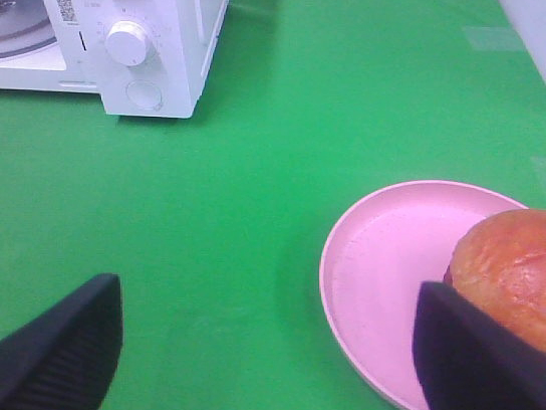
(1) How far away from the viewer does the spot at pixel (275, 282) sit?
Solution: 40.3cm
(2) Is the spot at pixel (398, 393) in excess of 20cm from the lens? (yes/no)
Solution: yes
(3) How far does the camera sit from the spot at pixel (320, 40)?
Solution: 62.0cm
